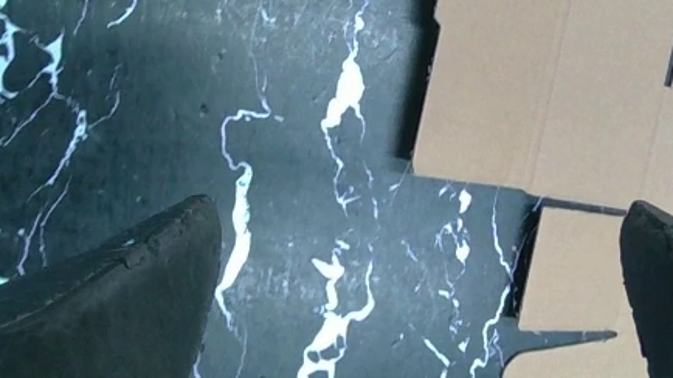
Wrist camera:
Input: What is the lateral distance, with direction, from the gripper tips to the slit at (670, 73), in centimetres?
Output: 11.6 centimetres to the right or so.
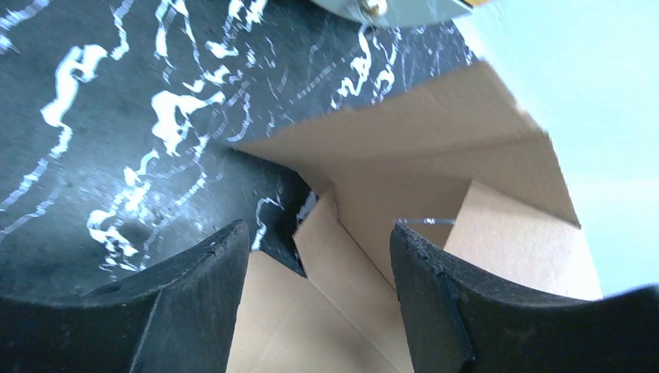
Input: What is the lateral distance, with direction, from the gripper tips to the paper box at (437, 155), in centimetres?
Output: 6.3 centimetres to the right or so.
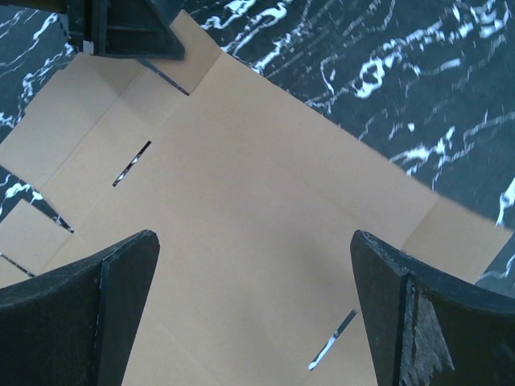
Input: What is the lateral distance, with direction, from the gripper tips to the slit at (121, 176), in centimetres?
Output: 14.3 centimetres to the left or so.
